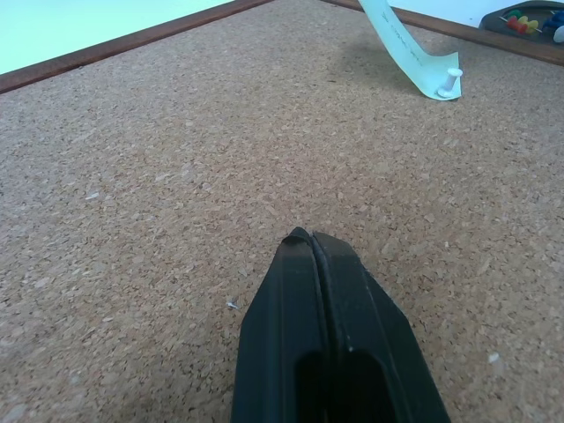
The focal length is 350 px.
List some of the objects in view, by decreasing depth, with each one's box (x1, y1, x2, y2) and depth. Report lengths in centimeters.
- colorful push pin: [500, 16, 528, 33]; 22.8 cm
- colorful push pin: [542, 19, 564, 31]; 22.6 cm
- colorful push pin: [517, 16, 538, 34]; 22.4 cm
- light blue paper strip: [360, 0, 461, 100]; 18.0 cm
- white push pin: [437, 68, 463, 98]; 16.0 cm
- cork board: [0, 0, 564, 423]; 12.5 cm

